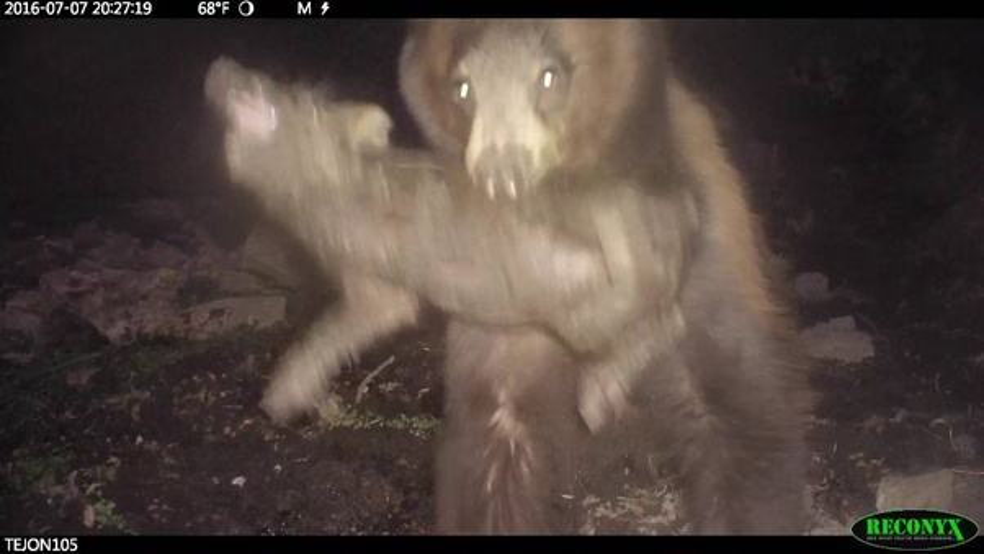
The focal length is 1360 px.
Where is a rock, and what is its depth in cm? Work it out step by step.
Pixel: (234, 314)
Edge pixels: (188, 322), (286, 303)
Apparent size = √((286 - 188)² + (322 - 303)²) = 100 px
Actual size ≈ 25.0 cm
Distance from the camera = focal length × actual size / apparent size = 1360 × 25.0 / 100 = 340.0 cm
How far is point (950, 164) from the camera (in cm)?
367.0
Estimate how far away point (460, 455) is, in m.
3.45
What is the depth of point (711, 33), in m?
3.40
